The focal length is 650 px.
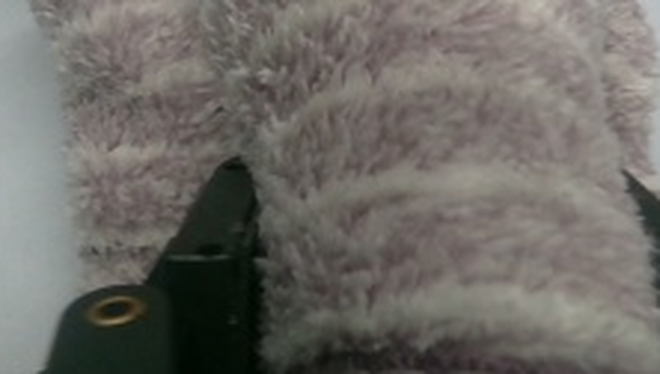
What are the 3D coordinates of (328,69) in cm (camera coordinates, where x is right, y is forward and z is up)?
(0.0, 7.2, 1.3)

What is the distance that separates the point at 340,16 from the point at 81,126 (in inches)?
2.00

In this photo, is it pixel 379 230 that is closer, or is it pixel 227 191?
pixel 379 230

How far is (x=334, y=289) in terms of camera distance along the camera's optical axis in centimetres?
6.5

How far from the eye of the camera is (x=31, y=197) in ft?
0.429

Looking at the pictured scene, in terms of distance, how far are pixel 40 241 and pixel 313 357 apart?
8.1cm

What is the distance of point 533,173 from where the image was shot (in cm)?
6.4

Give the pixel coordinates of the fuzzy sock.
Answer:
(390,108)

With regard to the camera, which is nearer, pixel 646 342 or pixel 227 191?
pixel 646 342

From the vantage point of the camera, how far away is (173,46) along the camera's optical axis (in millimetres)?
98

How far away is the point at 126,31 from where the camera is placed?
99 millimetres

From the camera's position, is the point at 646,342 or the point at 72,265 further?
the point at 72,265

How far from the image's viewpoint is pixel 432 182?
6.4cm

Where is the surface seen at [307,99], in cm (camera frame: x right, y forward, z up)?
(-0.2, 7.3, 1.0)

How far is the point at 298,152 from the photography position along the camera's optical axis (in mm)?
72

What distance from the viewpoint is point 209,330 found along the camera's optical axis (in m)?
0.071

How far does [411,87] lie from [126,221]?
1.99 inches

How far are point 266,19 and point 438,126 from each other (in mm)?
26
